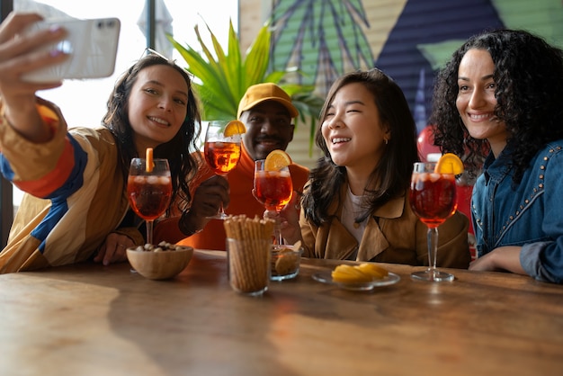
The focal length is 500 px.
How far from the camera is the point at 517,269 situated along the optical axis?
151 cm

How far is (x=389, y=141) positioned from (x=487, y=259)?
2.52 feet

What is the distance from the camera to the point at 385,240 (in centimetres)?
195

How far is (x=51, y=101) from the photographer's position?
137 cm

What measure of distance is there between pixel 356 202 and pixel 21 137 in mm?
1358

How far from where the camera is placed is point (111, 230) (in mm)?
1796

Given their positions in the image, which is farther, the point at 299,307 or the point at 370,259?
the point at 370,259

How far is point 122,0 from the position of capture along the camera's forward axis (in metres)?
3.69

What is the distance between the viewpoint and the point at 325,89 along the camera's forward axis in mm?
5059

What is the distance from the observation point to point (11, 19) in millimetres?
1187

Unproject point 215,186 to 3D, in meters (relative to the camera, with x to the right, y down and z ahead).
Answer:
(-0.26, -0.01, 1.94)

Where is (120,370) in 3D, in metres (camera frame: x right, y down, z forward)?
(-0.24, 0.27, 0.72)

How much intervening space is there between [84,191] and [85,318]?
29.7 inches

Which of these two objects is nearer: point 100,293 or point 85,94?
point 100,293

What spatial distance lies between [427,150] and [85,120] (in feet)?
8.19

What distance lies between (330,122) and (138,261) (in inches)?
43.3

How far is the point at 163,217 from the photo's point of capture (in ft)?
7.41

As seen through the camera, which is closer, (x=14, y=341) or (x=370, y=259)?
(x=14, y=341)

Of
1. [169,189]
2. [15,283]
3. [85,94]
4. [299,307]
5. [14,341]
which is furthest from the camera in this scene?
[85,94]

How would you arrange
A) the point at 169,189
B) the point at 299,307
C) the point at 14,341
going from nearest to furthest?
1. the point at 14,341
2. the point at 299,307
3. the point at 169,189

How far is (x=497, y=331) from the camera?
92 centimetres

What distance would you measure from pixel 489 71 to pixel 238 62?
2702mm

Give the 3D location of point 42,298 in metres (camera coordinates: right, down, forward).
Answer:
(-0.55, 0.25, 1.15)
